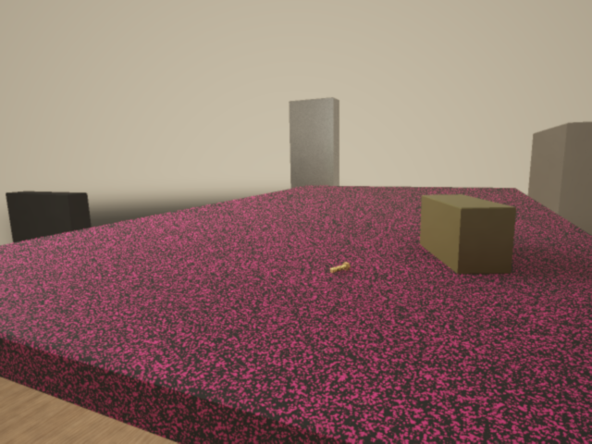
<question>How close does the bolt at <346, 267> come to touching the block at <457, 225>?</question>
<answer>around 8.4 cm</answer>
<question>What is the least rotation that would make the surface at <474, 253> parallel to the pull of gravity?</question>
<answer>around 0°</answer>
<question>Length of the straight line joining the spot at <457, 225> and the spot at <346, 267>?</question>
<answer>around 9.6 cm</answer>
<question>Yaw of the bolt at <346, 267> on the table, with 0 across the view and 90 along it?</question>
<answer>around 40°</answer>
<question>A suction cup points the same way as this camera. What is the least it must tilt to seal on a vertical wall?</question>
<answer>around 10°</answer>
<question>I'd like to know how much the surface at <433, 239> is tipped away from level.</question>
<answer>around 90°</answer>
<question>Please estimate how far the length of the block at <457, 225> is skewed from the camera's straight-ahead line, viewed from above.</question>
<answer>around 2°</answer>
